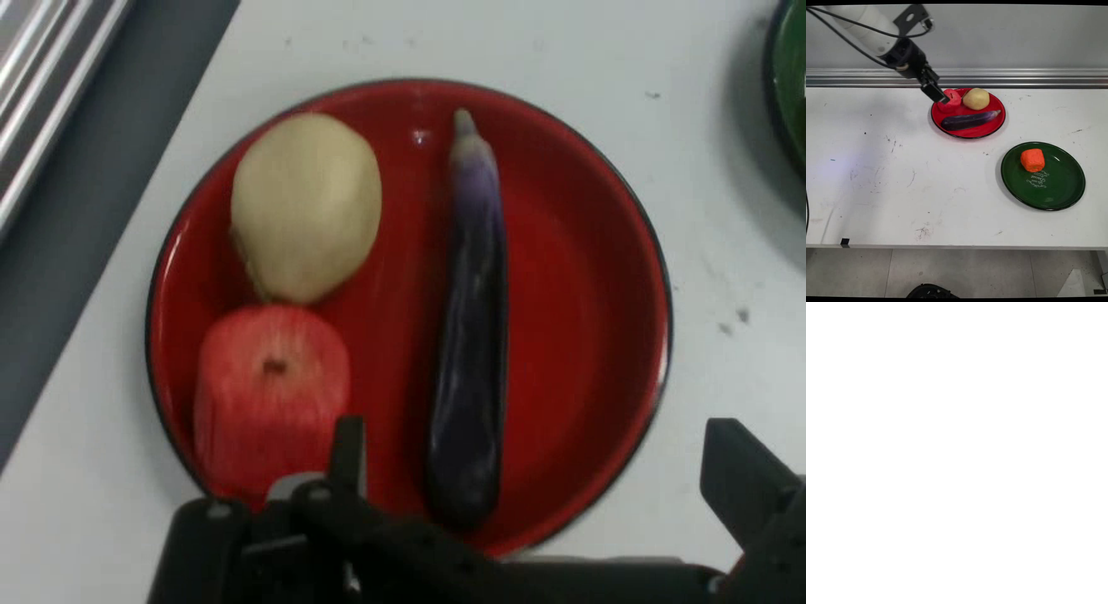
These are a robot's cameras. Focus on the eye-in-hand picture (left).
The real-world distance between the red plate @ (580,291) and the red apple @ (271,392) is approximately 16.1 cm.
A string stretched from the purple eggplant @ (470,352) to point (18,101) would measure 28.5 cm.
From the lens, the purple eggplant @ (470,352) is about 34.7 cm away.
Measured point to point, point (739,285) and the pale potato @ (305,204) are 21.5 cm apart.
